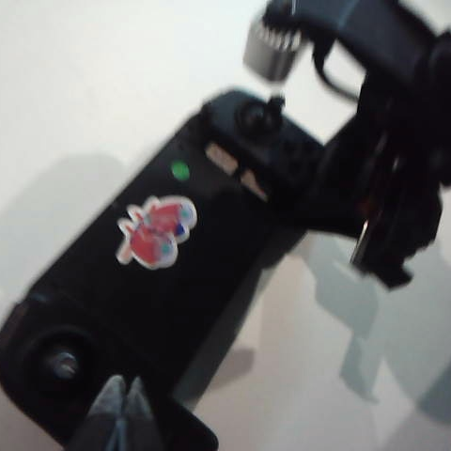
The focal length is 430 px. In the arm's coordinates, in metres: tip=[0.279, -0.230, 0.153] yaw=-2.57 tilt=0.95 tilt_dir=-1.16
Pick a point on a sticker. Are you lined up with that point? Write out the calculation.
Sticker: pixel (155, 227)
Where the gripper would land if lowered vertically: (85, 408)
Error right in the picture ≈ 0.027 m
Error up in the picture ≈ 0.088 m
Picture right, in the arm's axes = (cos(yaw), sin(yaw)) = (cos(-2.57), sin(-2.57)) = (-0.841, -0.541)
Picture up, in the arm's axes = (-sin(yaw), cos(yaw)) = (0.541, -0.841)
Move = error right × picture right + error up × picture up = 0.027 × (-0.841, -0.541) + 0.088 × (0.541, -0.841) = (0.025, -0.089) m
Goal = tip + move = (0.279, -0.230) + (0.025, -0.089) = (0.304, -0.319) m
Distance to move = √(0.025² + (-0.089)²) = 0.092 m
Lined up (within 0.02 m)? 0.092 ≥ 0.02, so no
